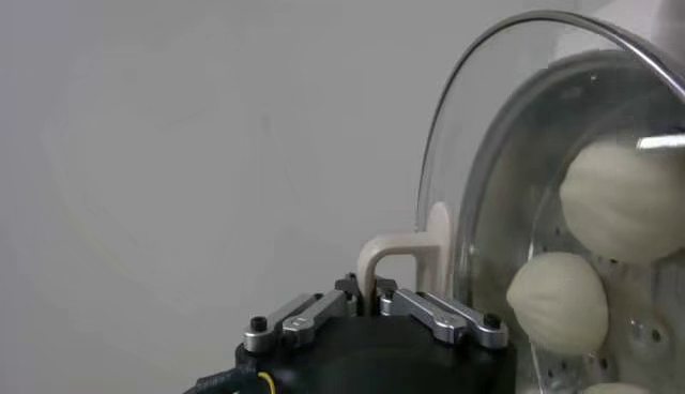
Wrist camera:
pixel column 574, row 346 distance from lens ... 0.247 m
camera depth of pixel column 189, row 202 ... 0.524 m
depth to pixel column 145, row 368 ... 0.544 m
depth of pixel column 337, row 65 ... 0.513 m
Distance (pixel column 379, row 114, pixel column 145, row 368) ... 0.530 m
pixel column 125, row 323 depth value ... 0.538 m
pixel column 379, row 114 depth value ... 0.518 m
